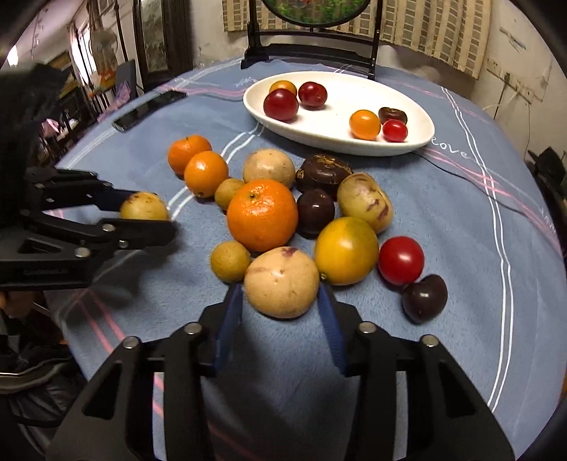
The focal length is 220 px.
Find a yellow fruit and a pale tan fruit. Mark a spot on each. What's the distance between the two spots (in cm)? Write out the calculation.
Yellow fruit: at (347, 245), depth ≈ 11.3 cm
Pale tan fruit: at (282, 279), depth ≈ 10.5 cm
Gap in the image plane ≈ 3.8 cm
Depth gap = 11.3 - 10.5 = 0.8 cm
Total distance = √(gap in the image plane² + depth gap²) = √(3.8² + 0.8²) = 3.9 cm
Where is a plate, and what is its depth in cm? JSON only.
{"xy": [325, 127], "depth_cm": 23.7}
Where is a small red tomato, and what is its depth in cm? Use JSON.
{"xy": [400, 258], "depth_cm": 11.3}
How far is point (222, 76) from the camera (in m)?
0.418
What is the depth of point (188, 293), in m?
0.127
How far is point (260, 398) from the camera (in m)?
0.090
